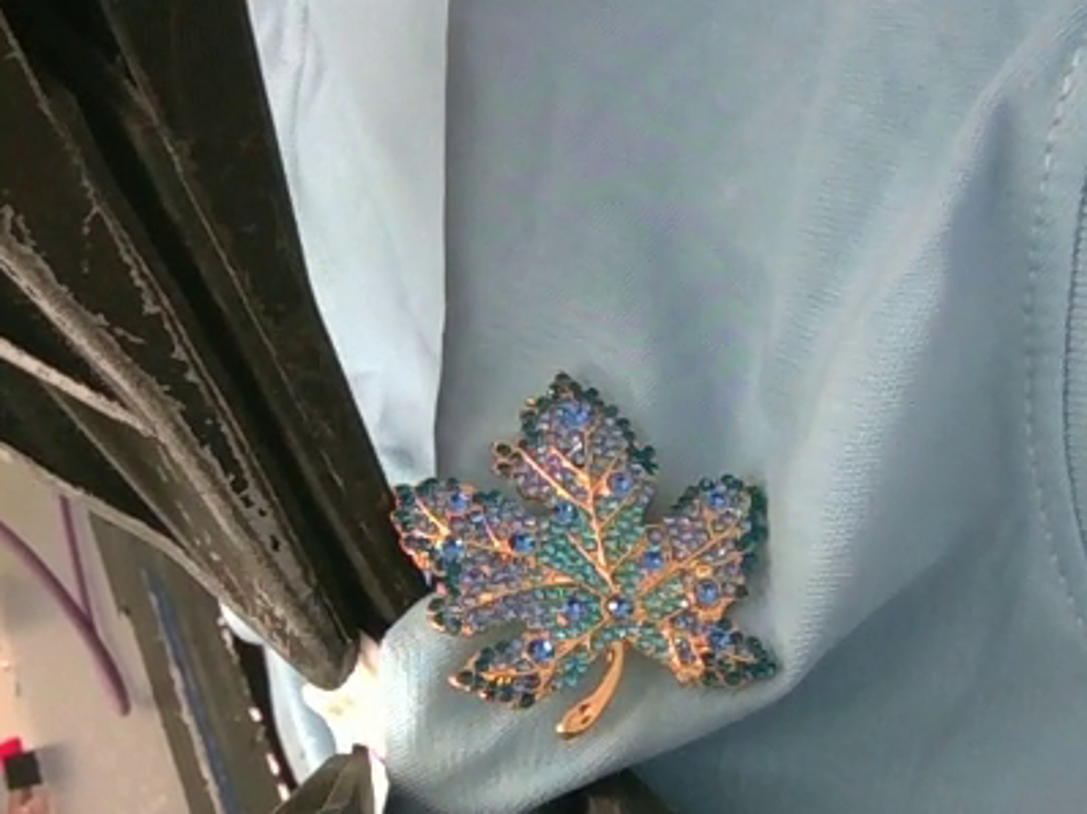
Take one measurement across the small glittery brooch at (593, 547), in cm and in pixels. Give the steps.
Real size ≈ 3.7 cm
Edge pixels: (436, 595), (763, 496)
Apparent size = sqrt((763 - 436)^2 + (595 - 496)^2) = 342 px
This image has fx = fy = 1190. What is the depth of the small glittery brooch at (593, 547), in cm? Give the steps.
Distance from the camera = focal length * real size / apparent size = 1190 * 3.7 / 342 = 12.9 cm
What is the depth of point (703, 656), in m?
0.122
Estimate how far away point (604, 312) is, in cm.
14.3
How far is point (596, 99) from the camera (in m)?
0.151
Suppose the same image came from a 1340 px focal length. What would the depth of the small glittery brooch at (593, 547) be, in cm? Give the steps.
Distance from the camera = focal length * real size / apparent size = 1340 * 3.7 / 342 = 14.5 cm
